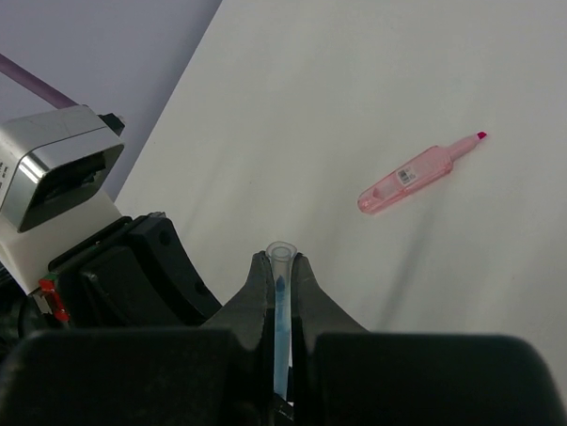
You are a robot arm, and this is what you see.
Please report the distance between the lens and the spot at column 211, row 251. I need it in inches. 17.6 inches
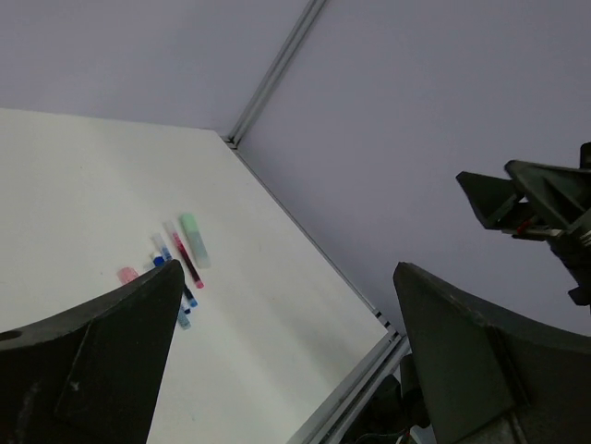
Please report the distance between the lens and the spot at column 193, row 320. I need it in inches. 20.9 inches
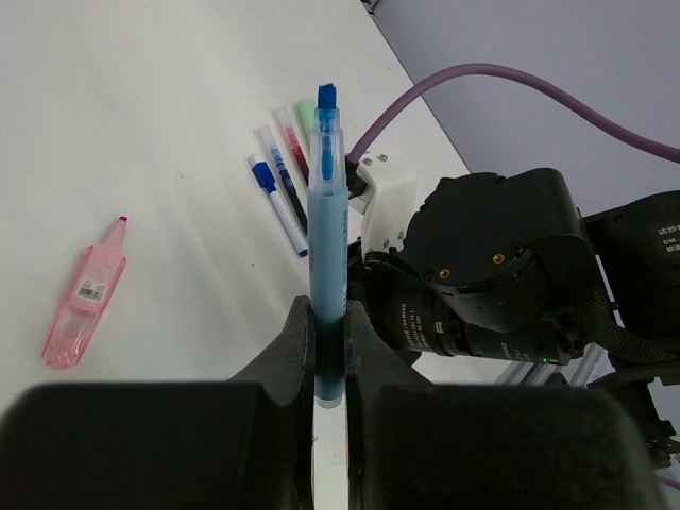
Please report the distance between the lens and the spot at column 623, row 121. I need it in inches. 24.5 inches
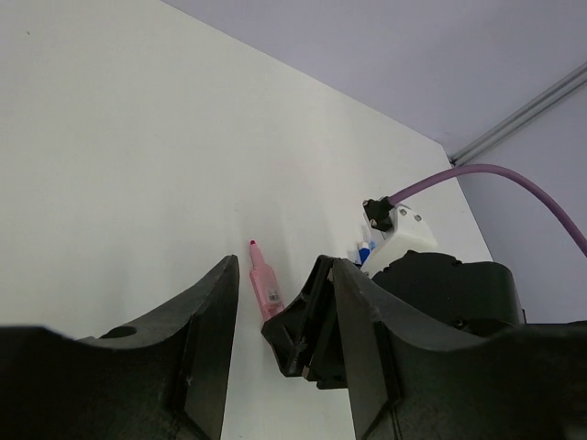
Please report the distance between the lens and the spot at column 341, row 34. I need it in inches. 24.2 inches
